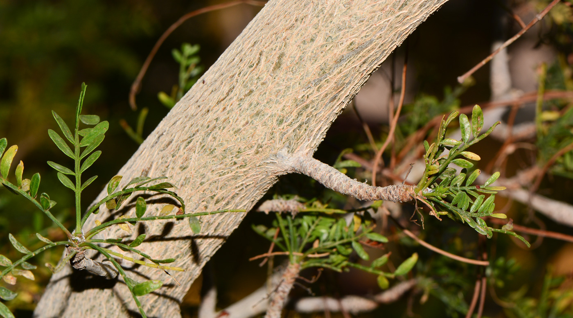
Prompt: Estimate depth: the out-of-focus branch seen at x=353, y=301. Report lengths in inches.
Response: Approximately 9.1 inches.

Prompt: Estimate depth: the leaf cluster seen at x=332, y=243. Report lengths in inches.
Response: Approximately 7.0 inches.

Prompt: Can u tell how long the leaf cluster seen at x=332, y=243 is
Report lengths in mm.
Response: Approximately 68 millimetres.

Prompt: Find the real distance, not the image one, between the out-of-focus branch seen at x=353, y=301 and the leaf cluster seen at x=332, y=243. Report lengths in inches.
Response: Approximately 2.7 inches.

